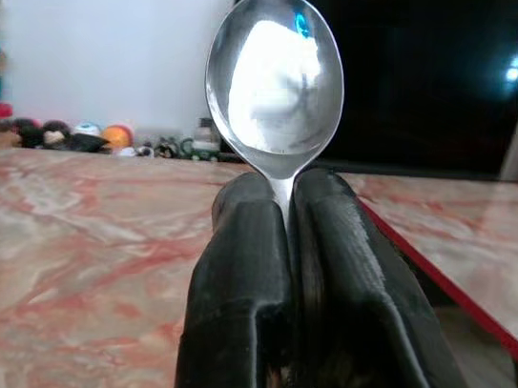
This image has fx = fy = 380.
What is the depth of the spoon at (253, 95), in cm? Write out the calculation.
Physical span ≈ 4.1 cm
Endpoints: (206, 73), (334, 133)
Apparent span = √((334 - 206)² + (133 - 73)²) = 141 px
Depth = focal length × physical span / apparent span = 380 × 4.1 / 141 = 11.0 cm
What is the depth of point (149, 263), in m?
0.451
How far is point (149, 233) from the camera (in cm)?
52.2
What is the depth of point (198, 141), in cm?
138.4
